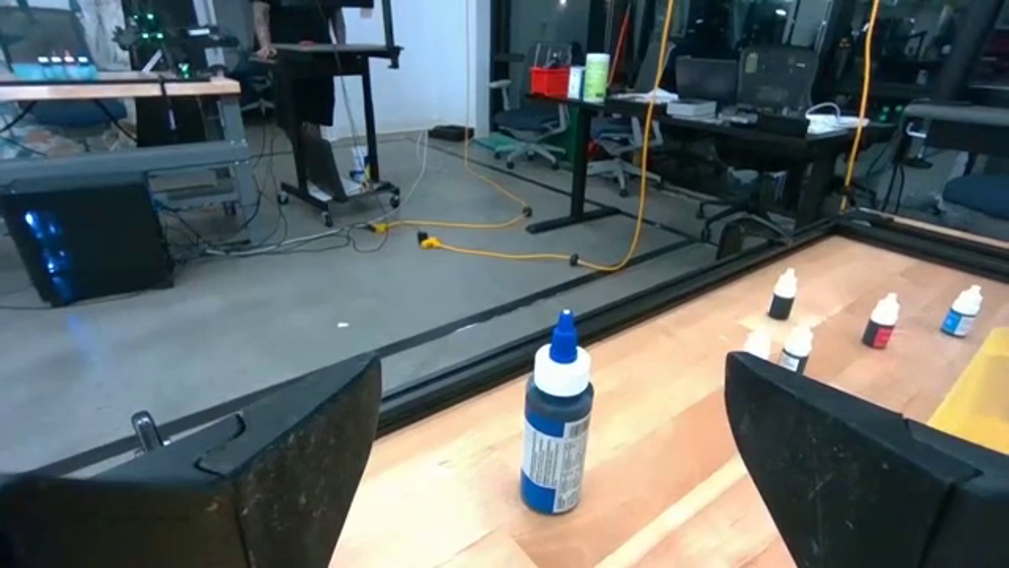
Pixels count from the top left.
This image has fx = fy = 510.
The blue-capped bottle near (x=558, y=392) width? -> 31 mm
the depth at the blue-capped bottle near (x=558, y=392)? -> 244 mm
